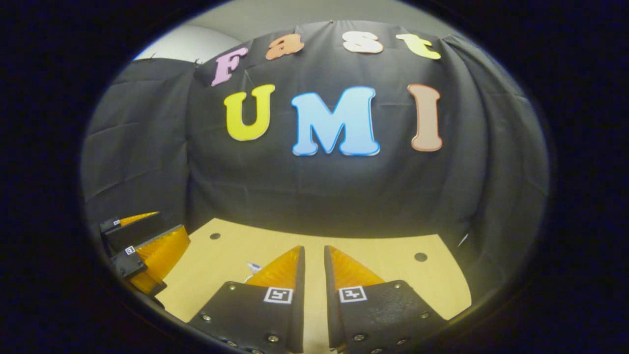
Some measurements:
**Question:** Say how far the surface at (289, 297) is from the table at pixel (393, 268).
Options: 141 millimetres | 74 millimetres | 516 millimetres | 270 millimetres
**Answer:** 516 millimetres

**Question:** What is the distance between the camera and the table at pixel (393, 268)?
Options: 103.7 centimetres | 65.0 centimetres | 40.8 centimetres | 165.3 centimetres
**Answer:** 40.8 centimetres

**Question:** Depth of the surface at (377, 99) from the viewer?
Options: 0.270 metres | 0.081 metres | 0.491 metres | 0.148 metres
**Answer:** 0.491 metres

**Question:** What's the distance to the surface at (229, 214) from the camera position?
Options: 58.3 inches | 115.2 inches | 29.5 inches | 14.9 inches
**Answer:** 29.5 inches

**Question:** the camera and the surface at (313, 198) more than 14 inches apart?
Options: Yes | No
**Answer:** Yes

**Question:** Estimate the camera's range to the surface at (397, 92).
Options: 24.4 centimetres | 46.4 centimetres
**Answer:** 46.4 centimetres

